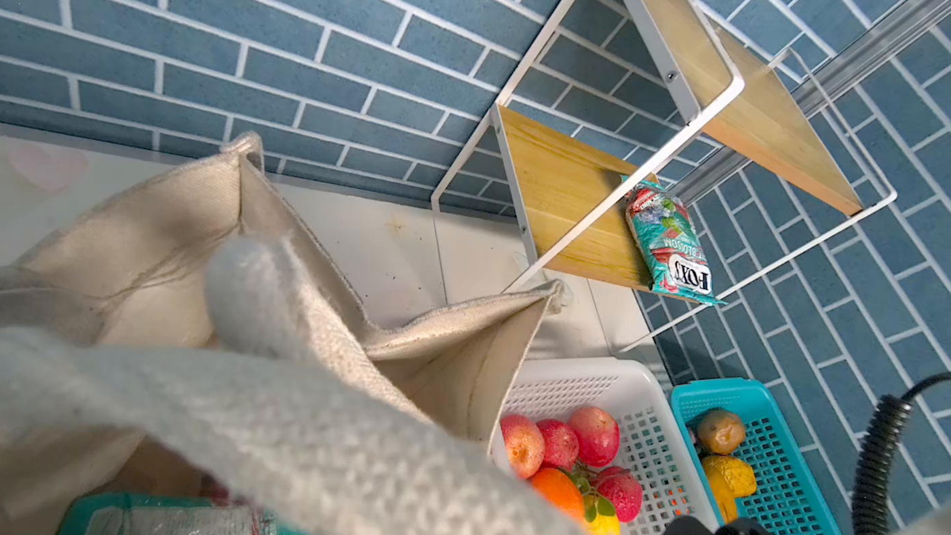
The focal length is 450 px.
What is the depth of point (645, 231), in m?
0.522
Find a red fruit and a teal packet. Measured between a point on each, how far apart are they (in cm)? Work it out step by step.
Red fruit: at (561, 442), depth ≈ 48.5 cm
Teal packet: at (656, 216), depth ≈ 52.6 cm
Gap in the image plane ≈ 26.1 cm
Depth gap = 52.6 - 48.5 = 4.1 cm
Distance = √(gap in the image plane² + depth gap²) = √(26.1² + 4.1²) = 26.4 cm
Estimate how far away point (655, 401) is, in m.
0.532
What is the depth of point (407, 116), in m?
0.524
